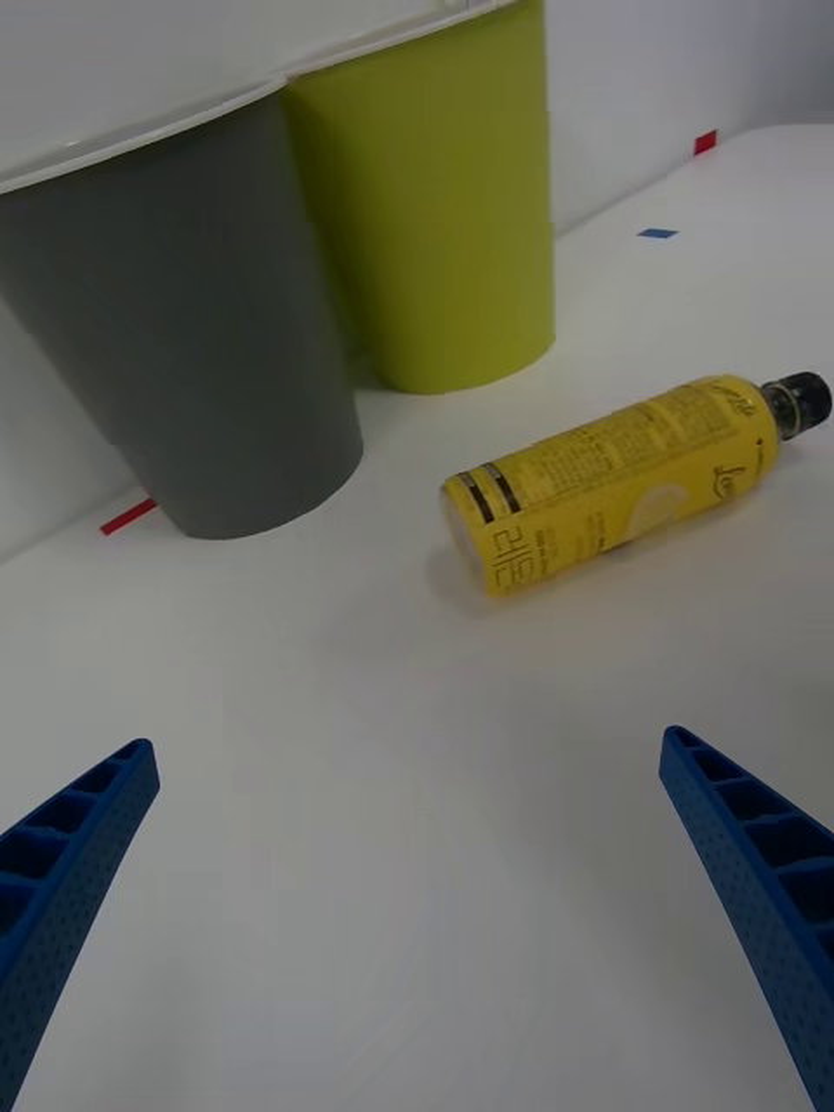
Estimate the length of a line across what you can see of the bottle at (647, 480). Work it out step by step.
Actual span ≈ 6.3 cm
Edges: (620, 411), (666, 527)
Apparent span = √((666 - 620)² + (527 - 411)²) = 125 px
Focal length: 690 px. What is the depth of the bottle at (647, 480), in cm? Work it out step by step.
Depth = focal length × actual span / apparent span = 690 × 6.3 / 125 = 34.8 cm
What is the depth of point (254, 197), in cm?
34.9
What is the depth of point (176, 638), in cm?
39.8
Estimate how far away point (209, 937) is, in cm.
25.6
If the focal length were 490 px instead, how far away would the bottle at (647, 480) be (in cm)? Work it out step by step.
Depth = focal length × actual span / apparent span = 490 × 6.3 / 125 = 24.7 cm
